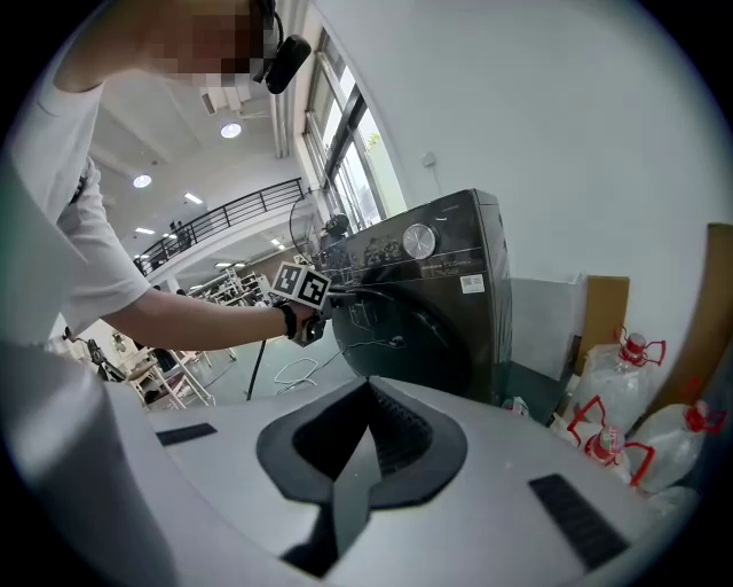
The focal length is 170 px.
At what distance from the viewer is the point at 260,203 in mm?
4572

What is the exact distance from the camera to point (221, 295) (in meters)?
4.710

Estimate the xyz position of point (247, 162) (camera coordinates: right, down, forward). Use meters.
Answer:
(-3.767, -4.033, 4.039)

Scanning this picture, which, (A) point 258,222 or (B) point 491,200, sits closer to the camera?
(B) point 491,200

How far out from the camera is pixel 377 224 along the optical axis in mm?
366

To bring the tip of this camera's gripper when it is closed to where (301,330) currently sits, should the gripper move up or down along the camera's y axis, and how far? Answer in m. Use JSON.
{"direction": "down", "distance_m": 0.028}

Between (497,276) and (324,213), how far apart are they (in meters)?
4.825

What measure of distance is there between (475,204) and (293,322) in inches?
14.99

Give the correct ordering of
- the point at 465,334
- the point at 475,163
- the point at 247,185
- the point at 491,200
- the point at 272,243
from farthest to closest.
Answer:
the point at 272,243
the point at 247,185
the point at 475,163
the point at 491,200
the point at 465,334

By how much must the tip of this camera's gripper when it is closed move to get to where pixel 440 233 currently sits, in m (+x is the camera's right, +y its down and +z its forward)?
(0.134, -0.154, 0.177)

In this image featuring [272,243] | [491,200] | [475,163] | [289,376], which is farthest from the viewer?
[272,243]

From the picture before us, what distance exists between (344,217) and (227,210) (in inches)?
209.12

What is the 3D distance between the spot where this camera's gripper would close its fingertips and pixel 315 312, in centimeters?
25.6

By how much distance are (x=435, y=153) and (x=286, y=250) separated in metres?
7.348

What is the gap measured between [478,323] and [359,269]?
314mm

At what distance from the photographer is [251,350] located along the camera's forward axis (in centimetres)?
229.5

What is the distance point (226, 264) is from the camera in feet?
19.270

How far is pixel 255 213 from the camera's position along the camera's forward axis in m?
4.596

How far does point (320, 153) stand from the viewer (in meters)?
3.385

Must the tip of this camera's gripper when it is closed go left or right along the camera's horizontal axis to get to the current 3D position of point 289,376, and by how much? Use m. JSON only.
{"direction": "left", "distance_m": 0.701}

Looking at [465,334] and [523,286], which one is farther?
[523,286]

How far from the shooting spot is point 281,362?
5.500ft

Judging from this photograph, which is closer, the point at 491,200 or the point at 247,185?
the point at 491,200

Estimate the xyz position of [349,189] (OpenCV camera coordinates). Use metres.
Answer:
(-0.329, -1.826, 2.869)

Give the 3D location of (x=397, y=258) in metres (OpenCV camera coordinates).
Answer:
(0.064, -0.069, 0.362)

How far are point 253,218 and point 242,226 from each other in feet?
1.401

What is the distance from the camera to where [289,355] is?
1764mm
